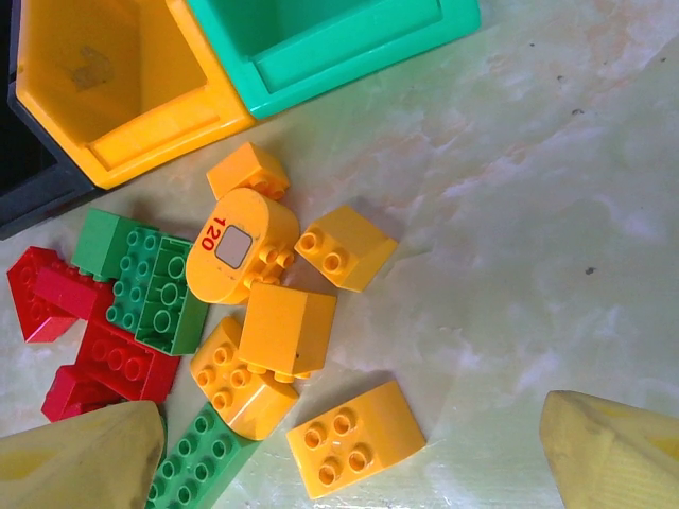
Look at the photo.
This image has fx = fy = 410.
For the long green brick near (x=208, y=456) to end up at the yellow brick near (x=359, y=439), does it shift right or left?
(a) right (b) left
a
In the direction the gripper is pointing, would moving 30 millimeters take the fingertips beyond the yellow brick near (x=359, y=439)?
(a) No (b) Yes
a
